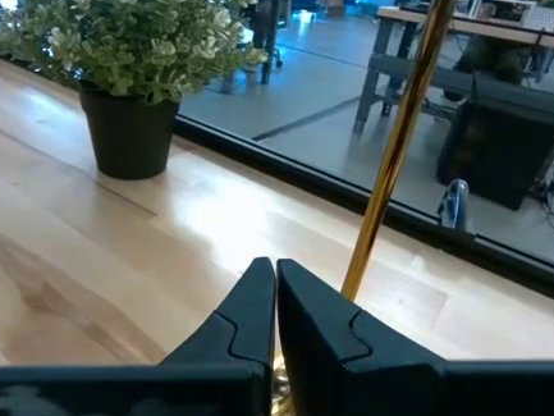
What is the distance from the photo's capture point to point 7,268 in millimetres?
247

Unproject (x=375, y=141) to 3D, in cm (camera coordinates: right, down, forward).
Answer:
(64.9, -44.2, 283.0)

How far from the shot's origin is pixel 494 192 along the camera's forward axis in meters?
2.27

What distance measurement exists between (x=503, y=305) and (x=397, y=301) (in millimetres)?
77

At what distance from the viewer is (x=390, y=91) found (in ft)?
9.34

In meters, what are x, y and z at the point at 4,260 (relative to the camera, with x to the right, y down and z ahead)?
(-0.176, 0.034, 0.253)

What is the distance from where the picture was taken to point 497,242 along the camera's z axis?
331 millimetres

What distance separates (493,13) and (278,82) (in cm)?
176.3

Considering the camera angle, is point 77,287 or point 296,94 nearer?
point 77,287

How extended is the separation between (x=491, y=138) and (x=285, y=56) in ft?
9.09

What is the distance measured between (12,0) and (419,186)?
7.552 feet

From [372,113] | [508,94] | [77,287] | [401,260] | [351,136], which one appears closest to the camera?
[77,287]

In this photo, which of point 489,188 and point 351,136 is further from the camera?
point 351,136

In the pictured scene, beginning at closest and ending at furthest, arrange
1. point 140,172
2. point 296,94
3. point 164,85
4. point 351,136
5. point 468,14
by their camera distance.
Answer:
point 164,85
point 140,172
point 468,14
point 351,136
point 296,94

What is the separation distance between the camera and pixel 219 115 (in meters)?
2.87

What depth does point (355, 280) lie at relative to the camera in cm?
15.9

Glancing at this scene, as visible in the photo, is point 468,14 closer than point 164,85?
No

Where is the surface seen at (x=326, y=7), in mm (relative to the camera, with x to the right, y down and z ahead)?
(566, -2309, 4829)

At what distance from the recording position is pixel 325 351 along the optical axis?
68 mm

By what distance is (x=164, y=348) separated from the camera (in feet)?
0.72

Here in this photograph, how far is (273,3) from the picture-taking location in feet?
10.97

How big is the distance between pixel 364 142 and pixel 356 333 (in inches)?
111.17

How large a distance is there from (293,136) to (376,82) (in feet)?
2.15
